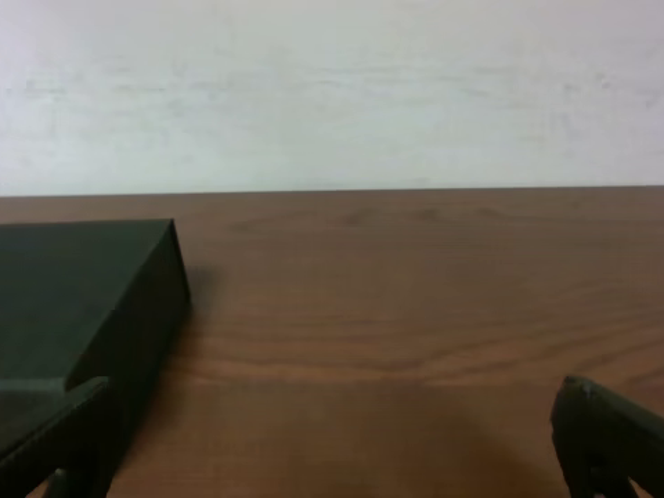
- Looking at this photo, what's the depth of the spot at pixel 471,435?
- 28.5cm
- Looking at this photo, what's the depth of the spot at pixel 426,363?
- 34.0cm
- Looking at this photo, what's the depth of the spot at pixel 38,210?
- 59.5cm
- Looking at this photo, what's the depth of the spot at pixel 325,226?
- 53.4cm
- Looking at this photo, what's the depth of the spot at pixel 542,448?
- 27.5cm
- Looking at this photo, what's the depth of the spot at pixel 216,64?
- 55.0cm
